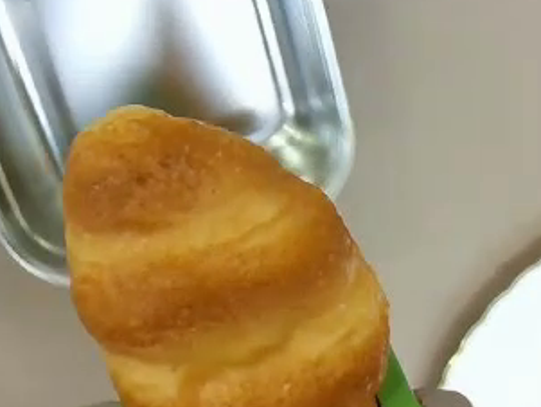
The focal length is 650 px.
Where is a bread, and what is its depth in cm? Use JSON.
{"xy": [230, 299], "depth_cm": 9.6}
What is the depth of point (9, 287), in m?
0.284
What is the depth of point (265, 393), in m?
0.096
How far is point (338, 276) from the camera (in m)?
0.103
